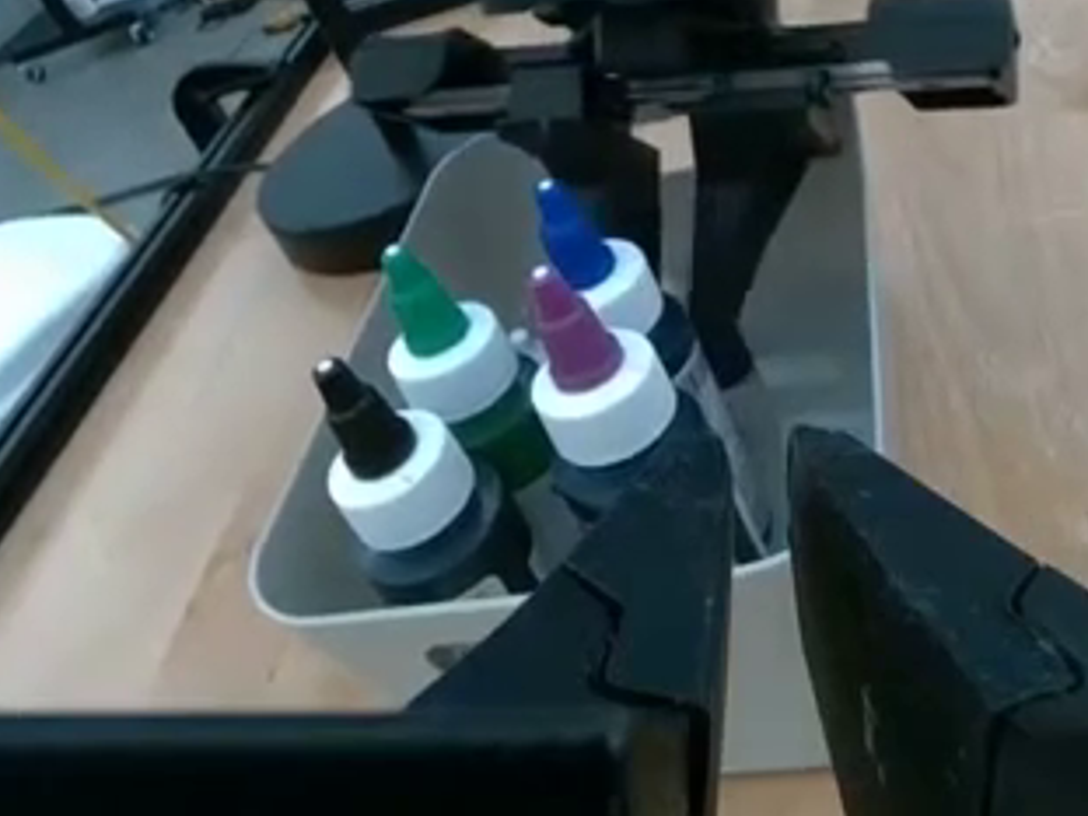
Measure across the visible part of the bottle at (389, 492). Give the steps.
True size ≈ 2.7 cm
Opposite edges: (342, 514), (467, 458)
Size in the image = sqrt((467 - 342)^2 + (514 - 458)^2) = 137 px
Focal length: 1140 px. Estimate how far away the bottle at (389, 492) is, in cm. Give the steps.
Distance = focal length * true size / size in the image = 1140 * 2.7 / 137 = 22.5 cm
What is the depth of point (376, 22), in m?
0.777
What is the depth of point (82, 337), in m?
0.531
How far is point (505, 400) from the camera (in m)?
0.257
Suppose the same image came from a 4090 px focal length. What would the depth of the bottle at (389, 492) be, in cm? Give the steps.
Distance = focal length * true size / size in the image = 4090 * 2.7 / 137 = 80.6 cm
